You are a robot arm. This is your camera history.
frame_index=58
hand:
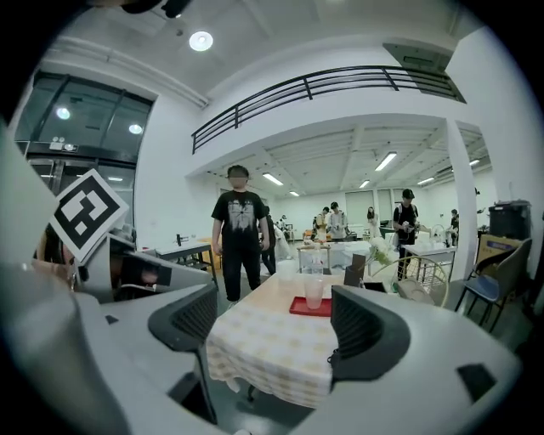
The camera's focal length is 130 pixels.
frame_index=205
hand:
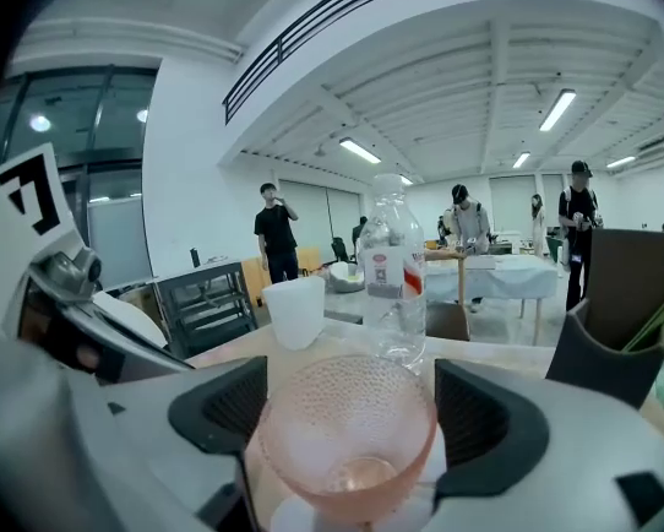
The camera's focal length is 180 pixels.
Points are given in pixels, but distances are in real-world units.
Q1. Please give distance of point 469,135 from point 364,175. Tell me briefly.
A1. That's roughly 277 centimeters.

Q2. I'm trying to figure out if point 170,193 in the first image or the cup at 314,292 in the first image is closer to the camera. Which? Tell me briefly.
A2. Should be the cup at 314,292 in the first image.

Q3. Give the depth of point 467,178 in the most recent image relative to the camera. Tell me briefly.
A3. Somewhere near 423 centimeters.

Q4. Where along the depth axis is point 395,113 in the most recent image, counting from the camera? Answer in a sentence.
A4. Point 395,113 in the most recent image sits about 213 centimeters away.

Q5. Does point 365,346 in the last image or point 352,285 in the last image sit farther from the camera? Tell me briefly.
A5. It would be point 352,285 in the last image.

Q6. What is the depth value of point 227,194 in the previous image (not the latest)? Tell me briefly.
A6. Depth: 114 centimeters.

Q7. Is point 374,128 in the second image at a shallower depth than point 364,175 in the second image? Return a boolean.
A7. true

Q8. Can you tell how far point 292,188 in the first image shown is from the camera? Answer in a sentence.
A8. The camera is 514 centimeters from point 292,188 in the first image shown.

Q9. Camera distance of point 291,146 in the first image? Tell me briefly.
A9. The depth is 251 centimeters.

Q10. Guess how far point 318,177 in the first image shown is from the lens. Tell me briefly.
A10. The depth is 443 centimeters.

